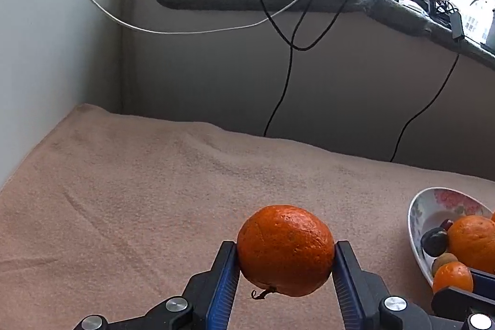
The breadth of the large orange mandarin seen at (x=285, y=249) is about 3.7cm.
Given the large orange mandarin seen at (x=285, y=249) and the cloth seen at (x=116, y=208), the farther one from the lens is the cloth.
